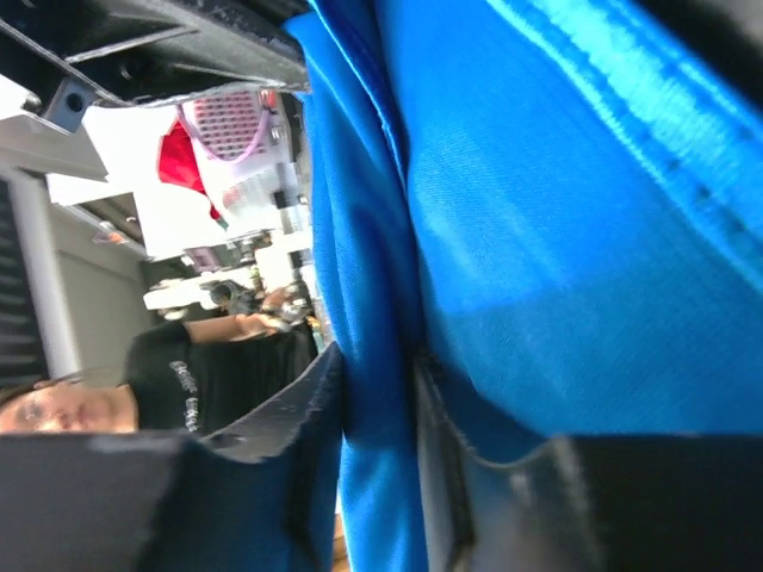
Query: Looking at the image, how far left or right of the fingertips is the blue cloth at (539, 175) (millimeters)?
Result: right by 27
